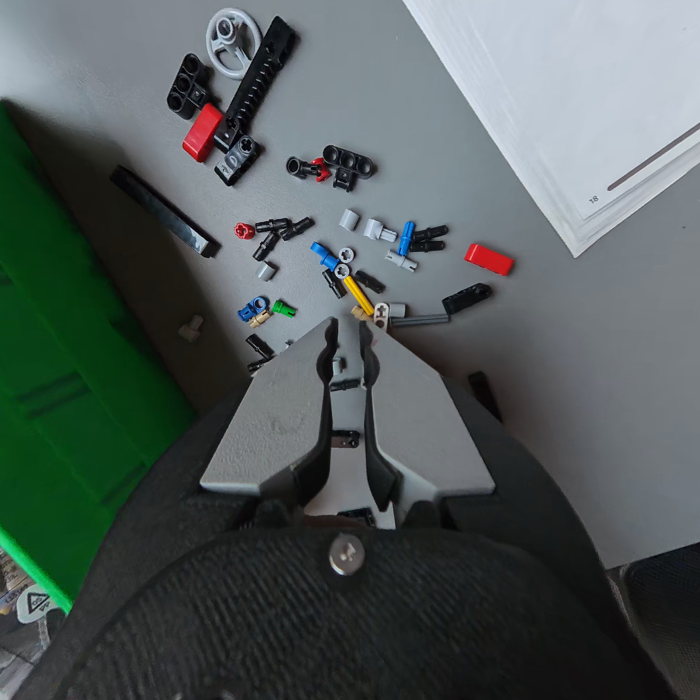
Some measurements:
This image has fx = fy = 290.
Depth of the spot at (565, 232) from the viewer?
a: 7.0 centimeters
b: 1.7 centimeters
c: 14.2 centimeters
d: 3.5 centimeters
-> c
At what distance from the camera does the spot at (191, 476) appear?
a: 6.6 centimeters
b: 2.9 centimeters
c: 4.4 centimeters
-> a
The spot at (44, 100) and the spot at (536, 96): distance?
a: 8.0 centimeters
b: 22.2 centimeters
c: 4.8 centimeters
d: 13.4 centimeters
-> b
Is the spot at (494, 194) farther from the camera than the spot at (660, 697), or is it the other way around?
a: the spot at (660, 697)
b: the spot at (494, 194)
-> b
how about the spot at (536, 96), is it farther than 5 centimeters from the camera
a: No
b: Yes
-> b
